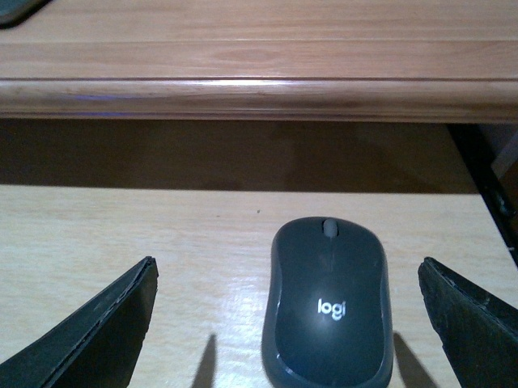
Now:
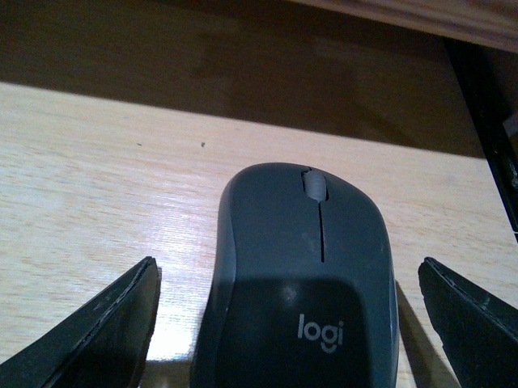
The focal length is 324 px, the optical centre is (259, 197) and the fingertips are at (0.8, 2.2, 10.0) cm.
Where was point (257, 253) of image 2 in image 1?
[293, 270]
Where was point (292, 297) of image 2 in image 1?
[314, 290]
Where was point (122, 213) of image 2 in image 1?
[212, 260]
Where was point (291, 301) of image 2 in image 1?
[315, 294]
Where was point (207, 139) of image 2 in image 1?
[262, 207]
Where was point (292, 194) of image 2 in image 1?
[315, 235]
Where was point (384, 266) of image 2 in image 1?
[377, 273]
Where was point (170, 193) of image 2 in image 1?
[240, 245]
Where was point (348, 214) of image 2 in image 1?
[352, 244]
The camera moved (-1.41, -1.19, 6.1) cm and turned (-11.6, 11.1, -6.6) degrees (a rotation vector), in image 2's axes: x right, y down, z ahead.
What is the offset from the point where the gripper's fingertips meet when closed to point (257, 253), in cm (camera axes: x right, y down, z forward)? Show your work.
Match in image 1: (293, 270)
Lens distortion: small
With the camera's turn undone = (293, 270) rotated by (11.6, -11.1, 6.6) degrees = (225, 203)
Parallax in y = 203 - 253 = -50 px
Pixels from centre = 203 - 197 = 6 px
Depth = (focal length * move down - pixels from centre * move ahead) / parallax = (324 * (-1.19) - 6 * 6.1) / (-50) = (-385.56 - 36.6) / (-50) = -422.16 / (-50) = 8.4 cm
Right of the camera = (x - centre x) * depth / focal length = (257 - 259) * 8.4 / 324 = -0.1 cm
Down from the camera = (y - centre y) * depth / focal length = (253 - 197) * 8.4 / 324 = 1.5 cm
Offset = (right, down, depth) - fingertips = (-0.1, 1.5, 8.4) - (0.8, 2.2, 10.0) = (-0.9, -0.7, -1.6) cm
Between the fingers? maybe
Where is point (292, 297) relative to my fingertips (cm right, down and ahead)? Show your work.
Match in image 1: (314, 290)
Lens distortion: small
With the camera's turn undone = (314, 290) rotated by (11.6, -11.1, 6.6) degrees = (243, 223)
Parallax in y = 223 - 297 = -74 px
Pixels from centre = 223 - 197 = 26 px
Depth = (focal length * move down - pixels from centre * move ahead) / parallax = (324 * (-1.19) - 26 * 6.1) / (-74) = (-385.56 - 158.6) / (-74) = -544.16 / (-74) = 7.4 cm
Right of the camera = (x - centre x) * depth / focal length = (292 - 259) * 7.4 / 324 = 0.8 cm
Down from the camera = (y - centre y) * depth / focal length = (297 - 197) * 7.4 / 324 = 2.3 cm
Offset = (right, down, depth) - fingertips = (0.8, 2.3, 7.4) - (0.8, 2.2, 10.0) = (0.0, 0.1, -2.6) cm
Between the fingers? maybe
